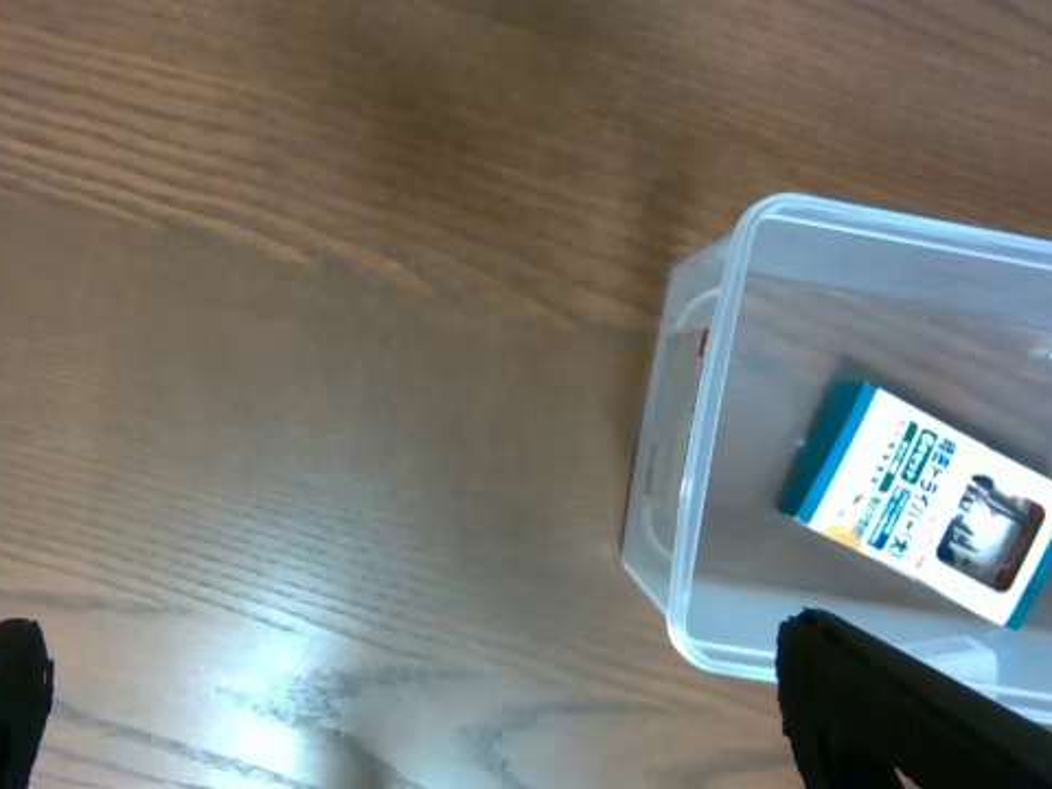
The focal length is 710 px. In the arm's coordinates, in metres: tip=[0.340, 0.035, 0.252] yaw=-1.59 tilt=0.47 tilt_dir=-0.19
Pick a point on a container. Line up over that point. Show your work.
Container: at (974, 316)
Spot straight below the gripper: (389, 464)
Error right in the picture ≈ 0.313 m
Error up in the picture ≈ 0.079 m
Picture right, in the arm's axes = (cos(yaw), sin(yaw)) = (cos(-1.59), sin(-1.59)) = (-0.019, -1.000)
Picture up, in the arm's axes = (-sin(yaw), cos(yaw)) = (1.000, -0.019)
Move = error right * picture right + error up * picture up = 0.313 * (-0.019, -1.000) + 0.079 * (1.000, -0.019) = (0.073, -0.315) m
Goal = tip + move = (0.340, 0.035) + (0.073, -0.315) = (0.413, -0.280) m
Length of the move = sqrt(0.073^2 + (-0.315)^2) = 0.323 m
Lined up to begin with (within 0.02 m)? 0.323 >= 0.02, so no
